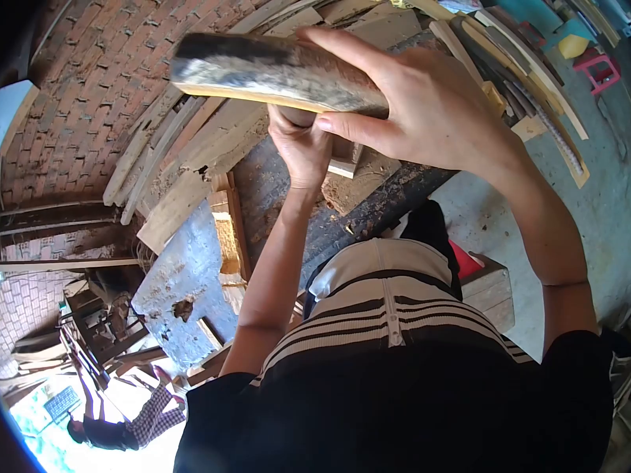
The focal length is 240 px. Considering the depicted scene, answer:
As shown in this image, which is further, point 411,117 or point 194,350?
point 194,350

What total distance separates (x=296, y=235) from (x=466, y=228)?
1.21 meters

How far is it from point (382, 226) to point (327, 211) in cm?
14.6

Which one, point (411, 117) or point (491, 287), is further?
point (491, 287)

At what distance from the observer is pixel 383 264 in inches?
14.27

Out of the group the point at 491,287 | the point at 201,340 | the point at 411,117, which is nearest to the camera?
the point at 411,117

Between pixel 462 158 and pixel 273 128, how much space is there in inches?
7.18

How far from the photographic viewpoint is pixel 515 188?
123 millimetres

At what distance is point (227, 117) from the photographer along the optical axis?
84.6 cm

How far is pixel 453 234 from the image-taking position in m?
1.19

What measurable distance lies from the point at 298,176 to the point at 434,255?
27.6 centimetres

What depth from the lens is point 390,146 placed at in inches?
5.56

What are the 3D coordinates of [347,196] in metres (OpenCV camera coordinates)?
(0.061, -0.076, 0.458)

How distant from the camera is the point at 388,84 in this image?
121mm

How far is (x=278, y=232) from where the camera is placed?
0.987 ft

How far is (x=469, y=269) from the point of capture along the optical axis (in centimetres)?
78.7

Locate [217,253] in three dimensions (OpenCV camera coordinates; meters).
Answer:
(-0.300, 0.051, 0.699)

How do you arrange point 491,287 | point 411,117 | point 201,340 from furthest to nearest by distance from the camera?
point 201,340 → point 491,287 → point 411,117

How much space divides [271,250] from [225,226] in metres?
0.41

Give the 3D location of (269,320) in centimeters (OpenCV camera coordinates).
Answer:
(-6.4, 11.3, 31.2)

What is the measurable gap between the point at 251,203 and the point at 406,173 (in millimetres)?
419

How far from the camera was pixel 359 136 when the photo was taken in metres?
0.15
